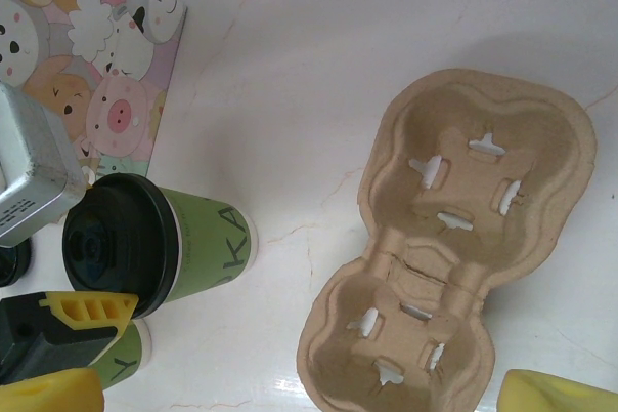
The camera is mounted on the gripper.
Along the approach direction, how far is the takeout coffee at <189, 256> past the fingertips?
14.5cm.

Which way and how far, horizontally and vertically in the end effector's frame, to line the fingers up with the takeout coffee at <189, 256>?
Left 6.6cm and down 4.3cm.

